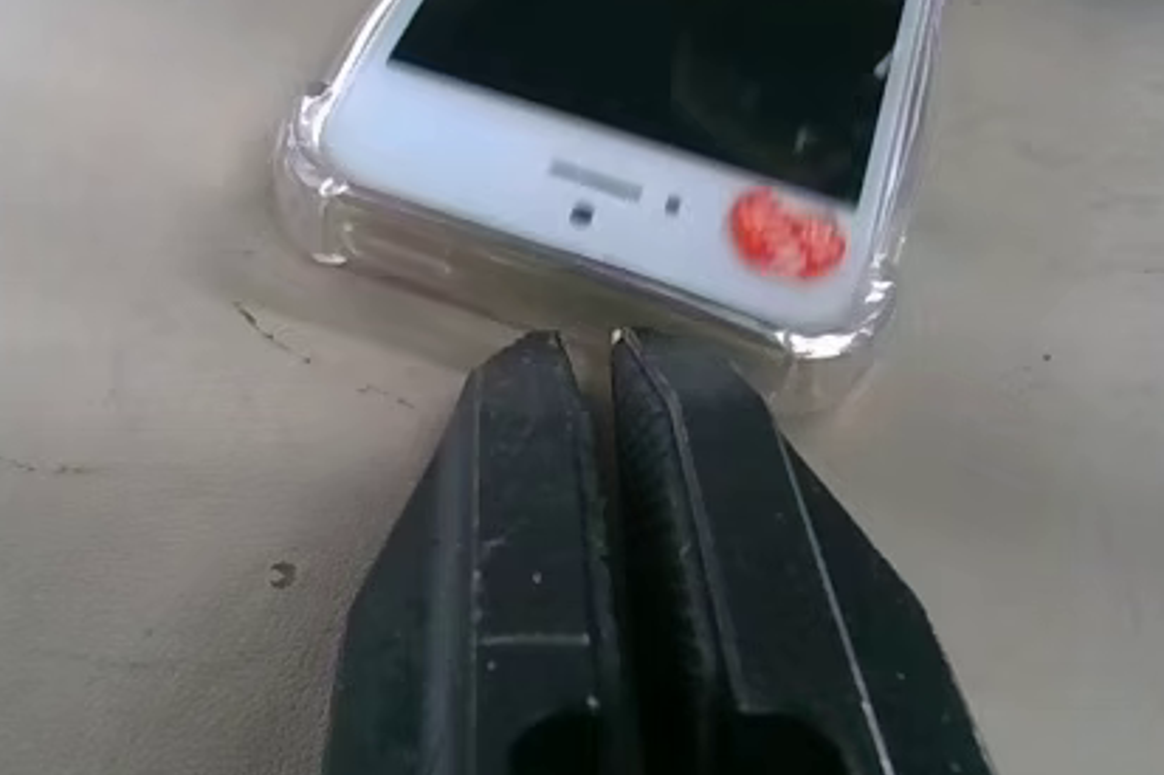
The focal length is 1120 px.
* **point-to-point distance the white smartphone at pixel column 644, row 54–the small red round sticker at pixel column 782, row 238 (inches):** 1.0
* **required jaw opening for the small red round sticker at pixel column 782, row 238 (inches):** 0.4
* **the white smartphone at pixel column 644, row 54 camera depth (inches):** 4.6
